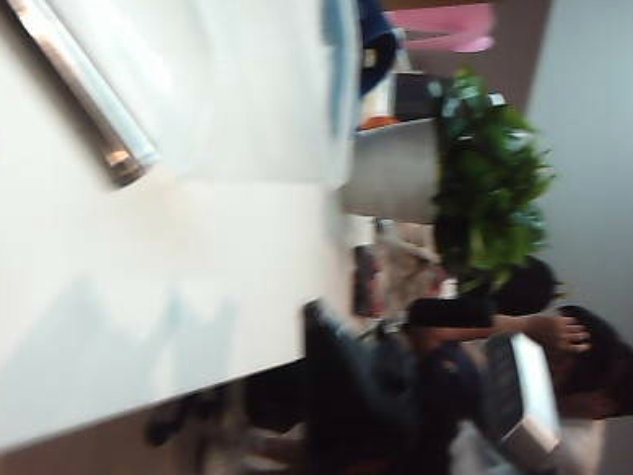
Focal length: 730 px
The potted plant at (x=487, y=178) is at a depth of 0.956 meters.
In the real scene, the potted plant at (x=487, y=178) and point (x=432, y=357) are separated by 0.556 meters, point to point.
The distance from the camera to point (x=632, y=207) comes out to 3.463 meters.
Measured point to point, point (x=632, y=207) and point (x=409, y=427) are 3.354 meters apart.
